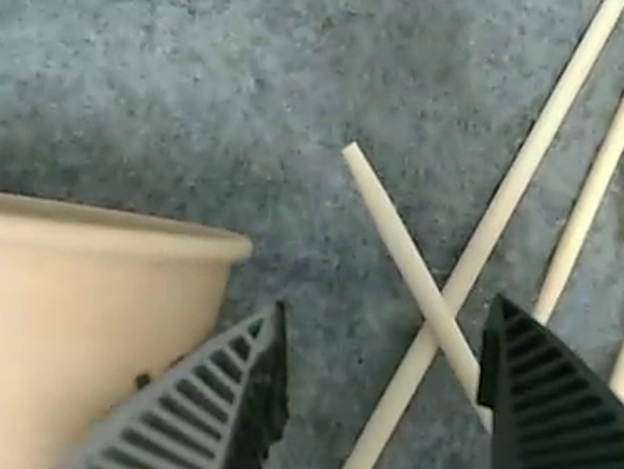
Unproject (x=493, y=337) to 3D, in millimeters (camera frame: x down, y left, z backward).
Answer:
(17, -30, -124)

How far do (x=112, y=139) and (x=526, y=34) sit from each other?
0.325 ft

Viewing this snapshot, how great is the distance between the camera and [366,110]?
171 millimetres

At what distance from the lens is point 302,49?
0.168 metres

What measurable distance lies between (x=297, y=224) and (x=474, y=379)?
0.052m

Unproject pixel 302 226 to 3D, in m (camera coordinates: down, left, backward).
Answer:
(-0.002, 0.002, -0.168)

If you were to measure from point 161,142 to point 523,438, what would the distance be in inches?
3.89

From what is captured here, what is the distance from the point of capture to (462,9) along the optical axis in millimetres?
175

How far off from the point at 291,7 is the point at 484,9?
0.153 ft

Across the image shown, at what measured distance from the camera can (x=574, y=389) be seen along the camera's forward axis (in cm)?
10.5

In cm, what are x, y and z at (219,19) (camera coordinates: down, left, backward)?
(-4.7, 2.0, -16.4)

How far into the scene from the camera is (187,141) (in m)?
0.163

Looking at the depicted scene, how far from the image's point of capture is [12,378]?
10.8 cm

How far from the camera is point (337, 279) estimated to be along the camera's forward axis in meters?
0.168

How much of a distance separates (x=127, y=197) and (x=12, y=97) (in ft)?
0.099

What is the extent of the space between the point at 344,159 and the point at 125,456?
0.091 m

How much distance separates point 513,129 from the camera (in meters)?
0.177

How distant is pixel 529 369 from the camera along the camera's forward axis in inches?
4.41
